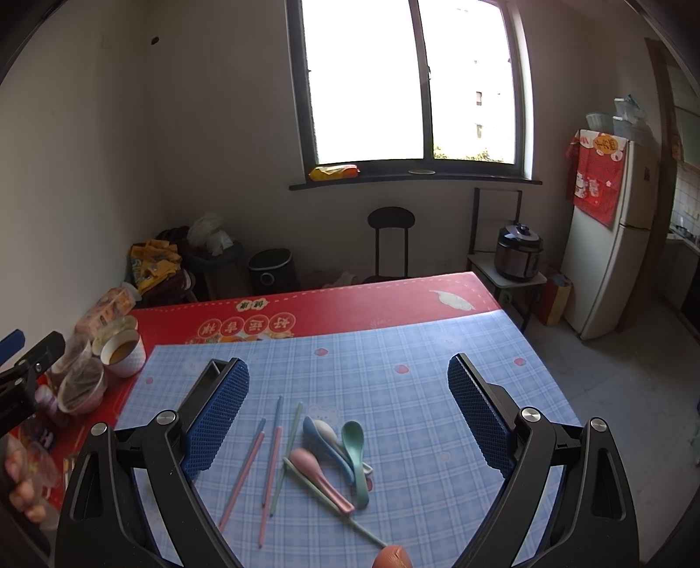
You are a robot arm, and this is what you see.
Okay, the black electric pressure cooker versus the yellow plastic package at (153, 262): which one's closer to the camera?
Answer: yellow plastic package
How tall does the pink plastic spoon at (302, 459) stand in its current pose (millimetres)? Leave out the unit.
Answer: 19
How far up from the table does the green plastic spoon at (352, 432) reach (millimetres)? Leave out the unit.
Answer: 21
